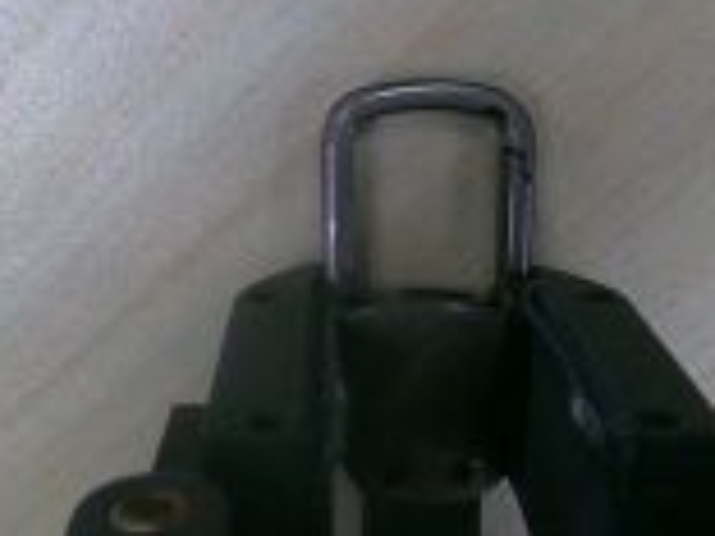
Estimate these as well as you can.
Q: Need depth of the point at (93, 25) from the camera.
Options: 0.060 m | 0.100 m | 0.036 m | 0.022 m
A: 0.100 m
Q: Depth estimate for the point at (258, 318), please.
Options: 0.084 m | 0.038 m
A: 0.084 m
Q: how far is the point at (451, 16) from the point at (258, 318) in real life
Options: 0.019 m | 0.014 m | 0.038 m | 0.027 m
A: 0.038 m
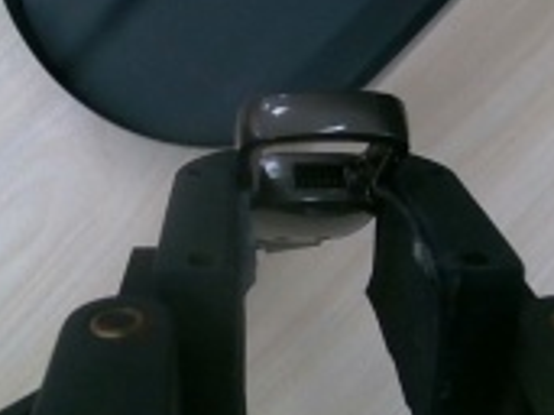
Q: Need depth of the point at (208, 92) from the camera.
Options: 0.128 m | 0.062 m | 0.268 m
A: 0.268 m
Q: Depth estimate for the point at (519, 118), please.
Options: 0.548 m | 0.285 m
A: 0.285 m
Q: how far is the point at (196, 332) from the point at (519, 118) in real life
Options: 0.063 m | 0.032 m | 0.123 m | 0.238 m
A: 0.238 m
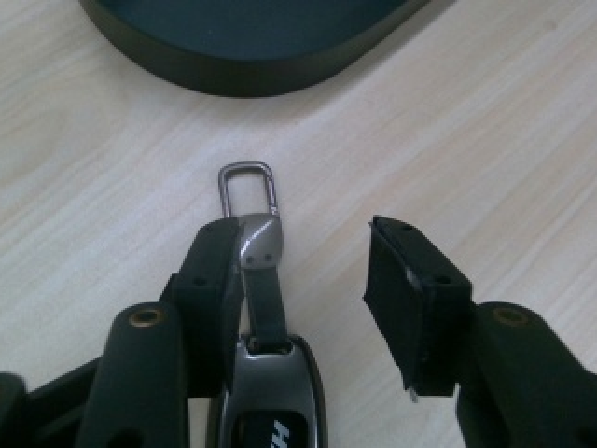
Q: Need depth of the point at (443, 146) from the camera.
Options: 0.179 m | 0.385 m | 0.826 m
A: 0.179 m
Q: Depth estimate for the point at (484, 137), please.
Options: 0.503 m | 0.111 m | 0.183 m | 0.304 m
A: 0.183 m
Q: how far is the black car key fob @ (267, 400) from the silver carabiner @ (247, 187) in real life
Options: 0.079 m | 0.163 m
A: 0.079 m
